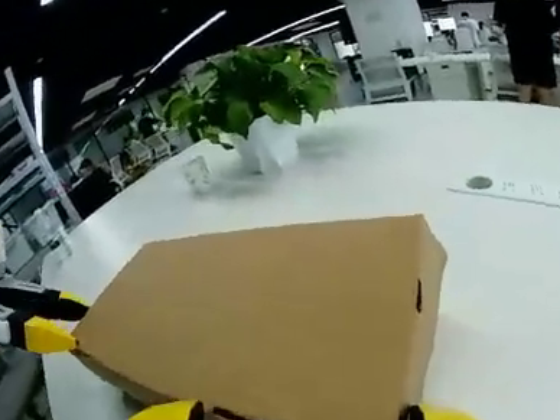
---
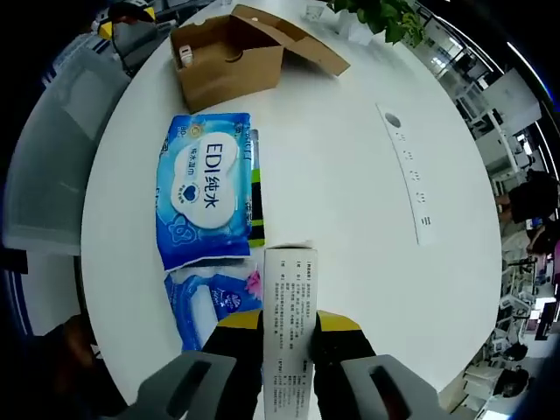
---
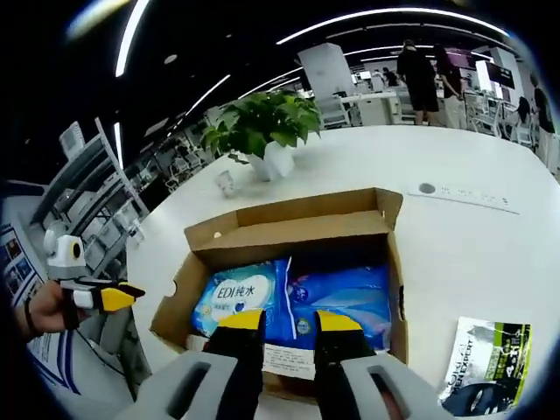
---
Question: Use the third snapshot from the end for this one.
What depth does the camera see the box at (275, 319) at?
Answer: Around 14.3 cm.

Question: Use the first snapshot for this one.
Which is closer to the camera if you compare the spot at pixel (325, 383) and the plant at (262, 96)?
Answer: The spot at pixel (325, 383), it seems.

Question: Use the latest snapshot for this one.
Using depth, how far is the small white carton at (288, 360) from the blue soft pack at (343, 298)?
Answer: Best guess: 7.8 cm.

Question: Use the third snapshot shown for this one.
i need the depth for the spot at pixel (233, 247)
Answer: Roughly 24.6 cm.

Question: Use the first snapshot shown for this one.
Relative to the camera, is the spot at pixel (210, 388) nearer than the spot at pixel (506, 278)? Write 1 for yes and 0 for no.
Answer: 1

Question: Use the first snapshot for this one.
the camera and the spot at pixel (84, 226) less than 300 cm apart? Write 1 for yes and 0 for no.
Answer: 1

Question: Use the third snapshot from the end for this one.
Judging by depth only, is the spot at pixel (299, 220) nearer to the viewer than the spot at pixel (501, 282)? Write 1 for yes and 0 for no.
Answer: 0

